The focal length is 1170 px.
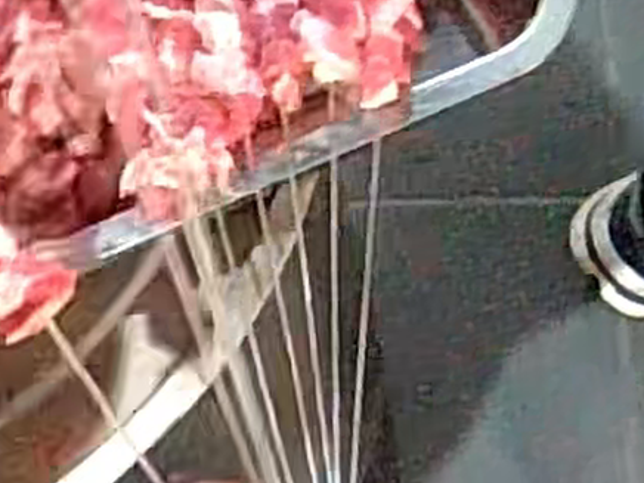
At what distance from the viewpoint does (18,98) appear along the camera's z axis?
1.424 feet

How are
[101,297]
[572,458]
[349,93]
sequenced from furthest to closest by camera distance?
[572,458] > [101,297] > [349,93]

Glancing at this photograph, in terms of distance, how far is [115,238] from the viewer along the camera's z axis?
0.385 meters

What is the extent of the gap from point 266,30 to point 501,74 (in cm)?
8.2

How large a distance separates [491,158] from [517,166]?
2.0 cm

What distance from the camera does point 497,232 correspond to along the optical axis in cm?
83.4

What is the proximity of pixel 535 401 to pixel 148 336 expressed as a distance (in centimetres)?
43.0

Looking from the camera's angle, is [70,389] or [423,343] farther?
[423,343]

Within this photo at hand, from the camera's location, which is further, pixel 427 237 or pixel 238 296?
pixel 427 237

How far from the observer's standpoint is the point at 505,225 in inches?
32.86

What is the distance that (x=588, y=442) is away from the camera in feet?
2.580

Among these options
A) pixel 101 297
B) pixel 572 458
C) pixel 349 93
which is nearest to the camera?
pixel 349 93

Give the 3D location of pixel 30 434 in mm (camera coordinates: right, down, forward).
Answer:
(-102, 68, 432)

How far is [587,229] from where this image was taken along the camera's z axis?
0.787m

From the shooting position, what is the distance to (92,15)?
0.416m

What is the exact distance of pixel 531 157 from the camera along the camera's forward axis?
841 mm

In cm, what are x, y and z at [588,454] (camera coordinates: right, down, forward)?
(18.1, 14.4, 78.5)

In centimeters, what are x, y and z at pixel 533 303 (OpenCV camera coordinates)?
(15.1, 4.4, 82.1)

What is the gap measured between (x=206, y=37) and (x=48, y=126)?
7.6cm

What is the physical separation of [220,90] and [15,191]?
98 millimetres

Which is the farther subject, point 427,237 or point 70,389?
point 427,237

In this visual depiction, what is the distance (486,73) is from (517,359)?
0.449 metres

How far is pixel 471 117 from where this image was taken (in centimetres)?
85.0
